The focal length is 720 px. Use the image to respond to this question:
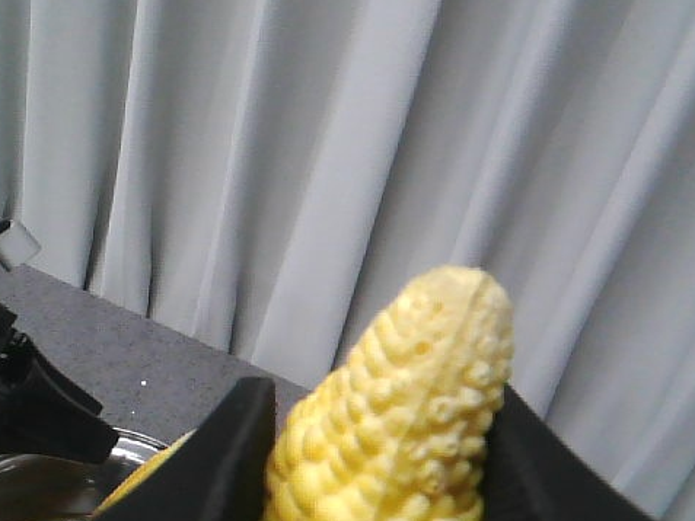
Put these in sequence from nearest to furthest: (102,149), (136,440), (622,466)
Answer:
(136,440) < (622,466) < (102,149)

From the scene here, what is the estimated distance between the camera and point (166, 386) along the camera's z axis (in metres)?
0.845

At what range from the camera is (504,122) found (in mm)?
675

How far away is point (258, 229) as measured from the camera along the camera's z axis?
2.748 ft

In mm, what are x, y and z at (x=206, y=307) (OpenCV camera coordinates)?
(-170, 57, 887)

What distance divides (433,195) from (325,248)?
0.429ft

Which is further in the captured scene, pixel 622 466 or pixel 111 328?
pixel 111 328

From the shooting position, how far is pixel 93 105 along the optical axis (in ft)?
2.711

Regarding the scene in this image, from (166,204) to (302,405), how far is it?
2.615ft

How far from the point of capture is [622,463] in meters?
0.797

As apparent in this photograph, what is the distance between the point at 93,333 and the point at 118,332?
0.093ft

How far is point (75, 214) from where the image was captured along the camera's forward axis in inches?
35.66

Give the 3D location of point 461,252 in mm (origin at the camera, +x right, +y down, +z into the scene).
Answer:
(117, -8, 738)

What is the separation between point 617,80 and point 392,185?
0.240 m

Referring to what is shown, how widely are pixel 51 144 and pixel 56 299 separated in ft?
0.651

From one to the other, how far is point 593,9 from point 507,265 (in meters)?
0.273

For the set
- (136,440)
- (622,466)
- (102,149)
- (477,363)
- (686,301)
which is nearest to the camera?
(477,363)

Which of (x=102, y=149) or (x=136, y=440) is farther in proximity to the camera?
(x=102, y=149)

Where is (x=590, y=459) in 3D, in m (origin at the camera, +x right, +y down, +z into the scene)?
(0.276, 0.225, 0.817)

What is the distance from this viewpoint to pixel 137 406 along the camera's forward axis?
80.9 centimetres

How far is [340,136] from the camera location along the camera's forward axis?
2.395 feet

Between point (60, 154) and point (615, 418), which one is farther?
point (60, 154)

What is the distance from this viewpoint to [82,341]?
875 millimetres
